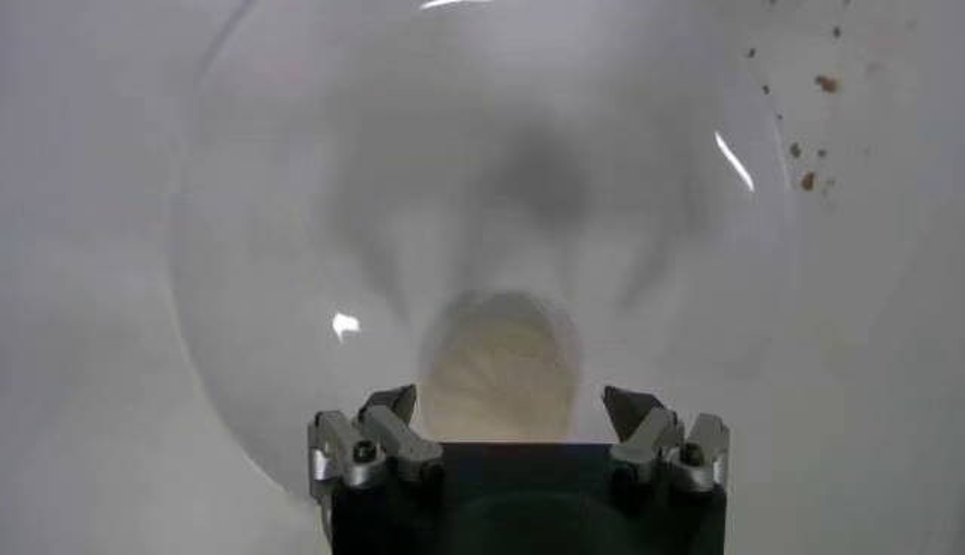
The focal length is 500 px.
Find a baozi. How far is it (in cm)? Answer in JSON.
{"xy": [499, 367], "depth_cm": 25.4}
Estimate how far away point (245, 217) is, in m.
0.24
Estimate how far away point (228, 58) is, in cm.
22.1
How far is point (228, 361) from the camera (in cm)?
24.1
